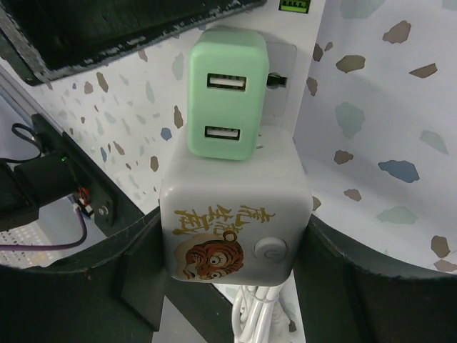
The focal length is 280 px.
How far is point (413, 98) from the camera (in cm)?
13.0
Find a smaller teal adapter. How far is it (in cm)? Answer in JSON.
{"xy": [229, 64], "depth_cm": 9.2}
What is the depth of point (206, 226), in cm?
10.9
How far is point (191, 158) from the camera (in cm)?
11.5
